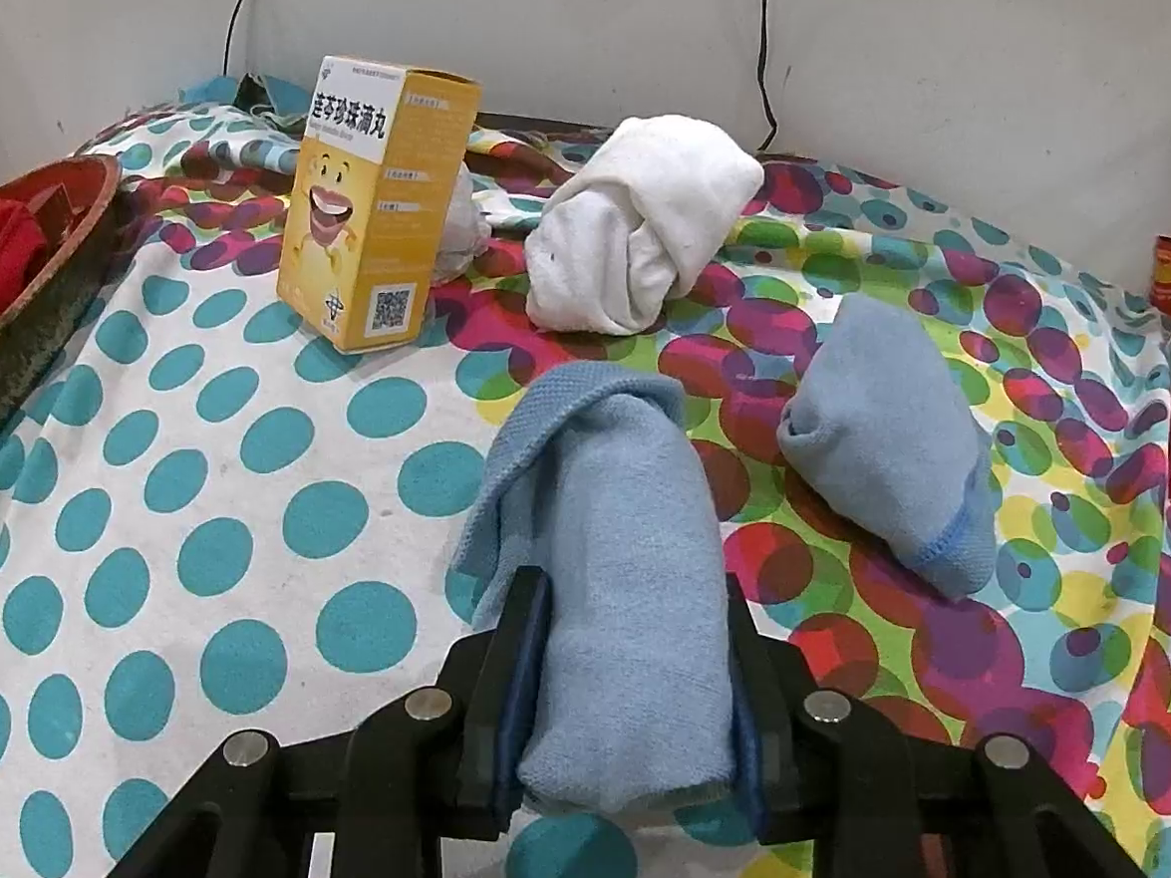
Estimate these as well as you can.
> With only the camera's flash lighting them and equally reflective surfaces, which should I tell someone will look dimmer, the rolled light blue sock at (615,554) or the rolled white sock at (636,224)?
The rolled white sock.
> Making a collage where they overlap and the real depth order is kept, which of the rolled light blue sock at (615,554) or the rolled white sock at (636,224) goes in front?
The rolled light blue sock.
